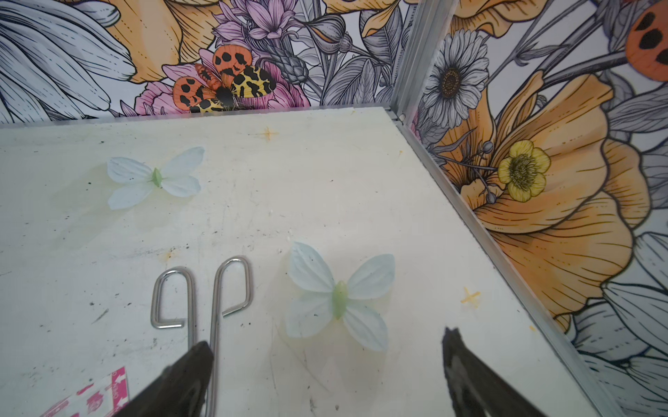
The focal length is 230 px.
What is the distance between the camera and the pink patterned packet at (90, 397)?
15.4 centimetres.
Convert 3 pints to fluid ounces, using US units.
48 US fluid ounces
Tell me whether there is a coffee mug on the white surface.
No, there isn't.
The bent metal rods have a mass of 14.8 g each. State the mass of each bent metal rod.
Each bent metal rod has a mass of 14.8 g.
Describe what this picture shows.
Two pale butterfly-shaped decorations and two bent metal rods lie on a scuffed white surface, with a pink and white patterned item at the edge, floral panels behind and dark gripper fingers in front.
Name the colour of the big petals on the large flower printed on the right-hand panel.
The big petals are orange.
